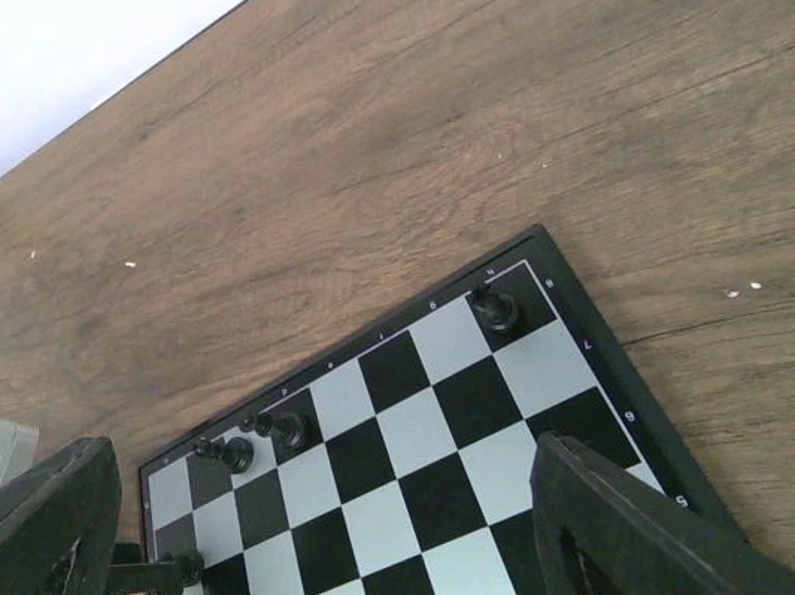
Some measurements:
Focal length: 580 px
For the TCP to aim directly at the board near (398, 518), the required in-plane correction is 3.4 centimeters to the right and 13.6 centimeters down.
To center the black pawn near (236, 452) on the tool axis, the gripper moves 4.6 centimeters to the left and 15.0 centimeters down.
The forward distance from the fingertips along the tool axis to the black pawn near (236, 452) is 16.6 centimeters.
